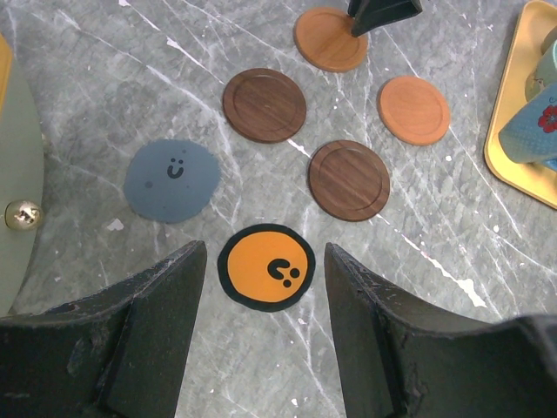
**Question:** In this picture, how far from the camera is the slate-blue coaster at pixel (171, 180)?
A. 15.6 cm
B. 32.7 cm
C. 7.4 cm
D. 68.6 cm
**Answer:** B

**Question:** What's the distance from my viewpoint to the surface at (479, 252)?
A. 36.8 cm
B. 125.5 cm
C. 231.8 cm
D. 68.0 cm
**Answer:** A

**Question:** Taking depth into account, what's the distance between the surface at (479, 252) and the black-rimmed orange coaster at pixel (265, 266)?
A. 12.6 cm
B. 23.6 cm
C. 44.1 cm
D. 82.5 cm
**Answer:** B

**Question:** Depth of the black-rimmed orange coaster at pixel (265, 266) from the viewer?
A. 20.9 cm
B. 13.7 cm
C. 31.9 cm
**Answer:** C

**Question:** What's farther from the viewpoint: the surface at (115, 252) or the surface at (347, 291)?
A. the surface at (115, 252)
B. the surface at (347, 291)
**Answer:** A

**Question:** In terms of depth, which comes first from the camera: the surface at (67, 138) or the surface at (35, 217)?
A. the surface at (35, 217)
B. the surface at (67, 138)
**Answer:** A

**Question:** What's the distance to the surface at (196, 105) from the camera position?
A. 68.6 cm
B. 35.3 cm
**Answer:** B

